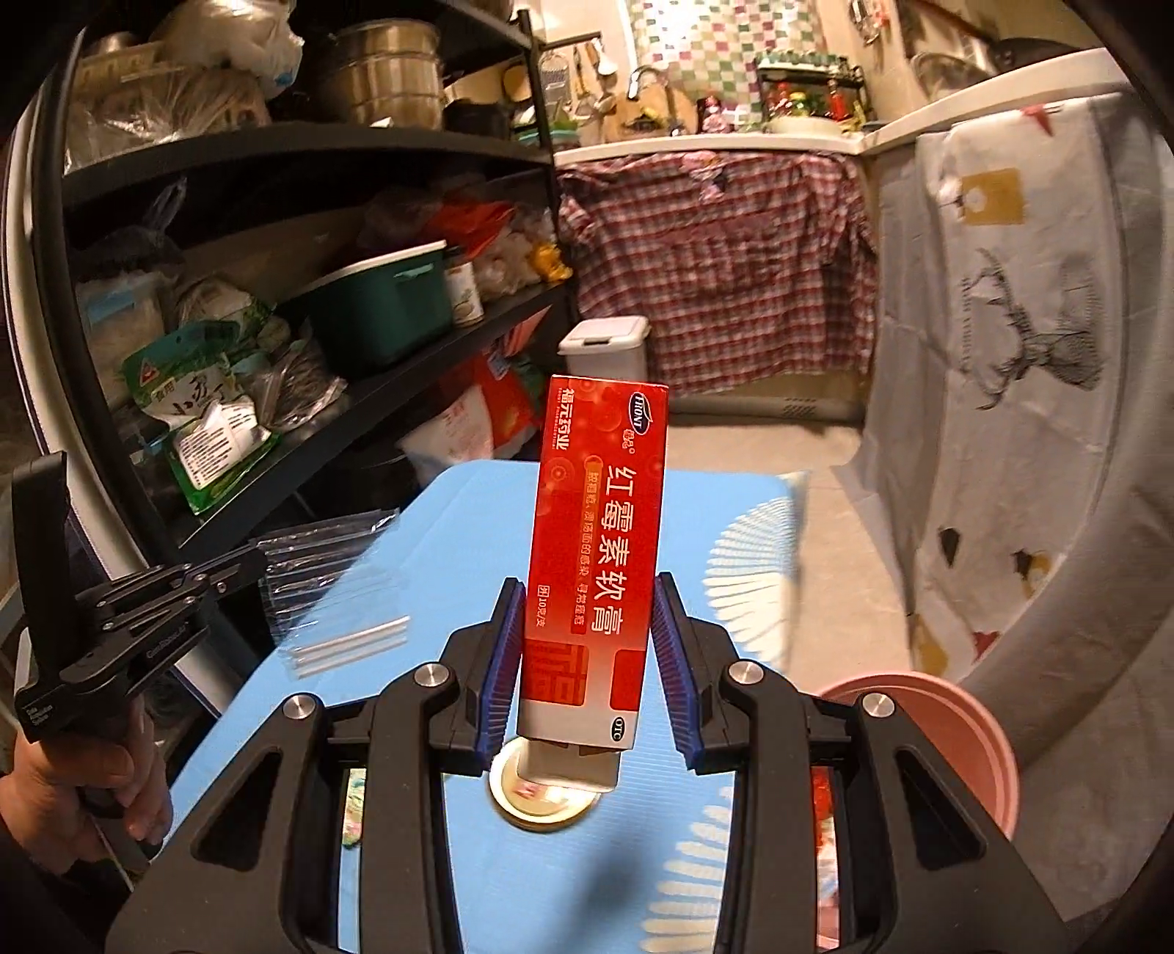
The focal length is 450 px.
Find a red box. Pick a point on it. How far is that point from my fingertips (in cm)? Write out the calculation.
Where the fingertips would meet: at (590, 605), depth ≈ 12.9 cm
Red box: at (601, 478), depth ≈ 11.7 cm
Ahead = object depth - fingertip depth = 11.7 - 12.9 = -1.2 cm
Right of the fingertips ≈ 0.3 cm
Down from the fingertips ≈ -3.7 cm
Distance = √(ahead² + right² + down²) = √((-1.2)² + 0.3² + (-3.7)²) = 3.9 cm
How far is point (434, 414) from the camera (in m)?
0.776
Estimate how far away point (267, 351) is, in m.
0.437
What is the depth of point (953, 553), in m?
0.457
